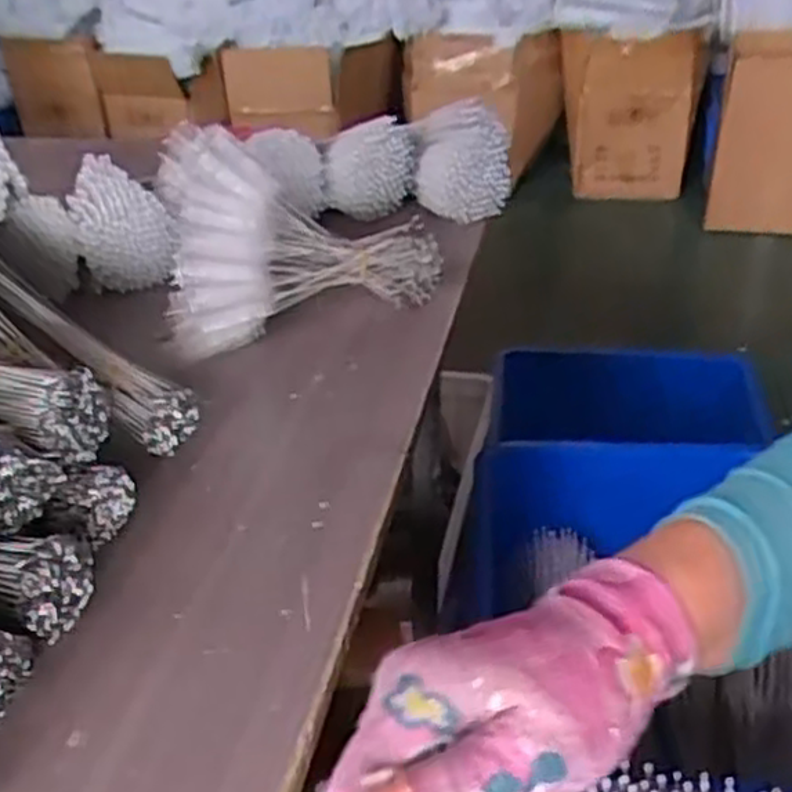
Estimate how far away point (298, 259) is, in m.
0.628
